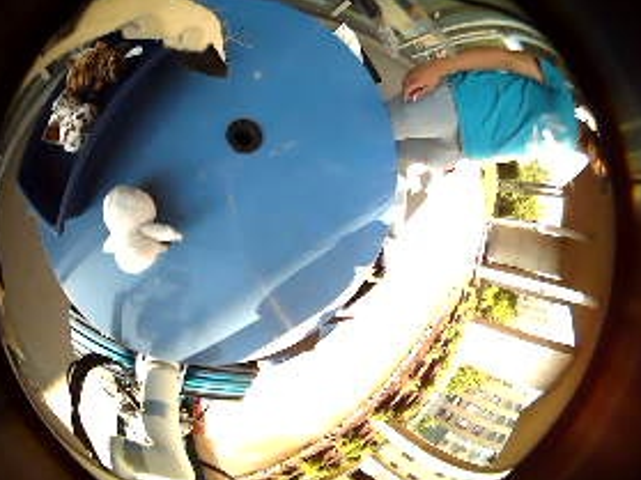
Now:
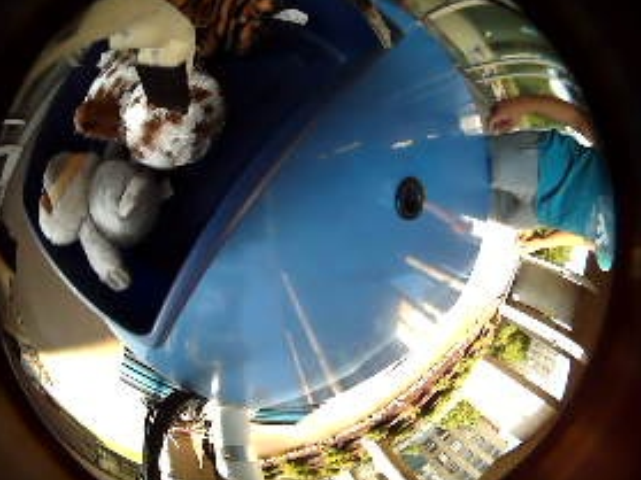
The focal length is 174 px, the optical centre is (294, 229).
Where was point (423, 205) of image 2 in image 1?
[263, 140]
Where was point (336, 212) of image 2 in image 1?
[169, 156]
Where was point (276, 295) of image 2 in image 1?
hidden
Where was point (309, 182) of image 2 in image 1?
[148, 141]
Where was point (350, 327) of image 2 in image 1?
[214, 258]
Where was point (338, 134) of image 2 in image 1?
[169, 106]
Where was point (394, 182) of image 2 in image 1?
[222, 127]
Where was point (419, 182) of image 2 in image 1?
[252, 122]
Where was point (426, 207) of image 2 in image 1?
[270, 143]
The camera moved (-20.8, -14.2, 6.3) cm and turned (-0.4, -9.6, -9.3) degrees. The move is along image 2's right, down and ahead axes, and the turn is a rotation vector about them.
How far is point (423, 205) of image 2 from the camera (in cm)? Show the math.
Match in image 1: (263, 140)
Lens distortion: too large to triangulate
Estimated depth ~ 26.3 cm
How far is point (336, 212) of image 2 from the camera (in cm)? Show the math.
Match in image 1: (169, 156)
Lens distortion: too large to triangulate
Estimated depth ~ 22.1 cm
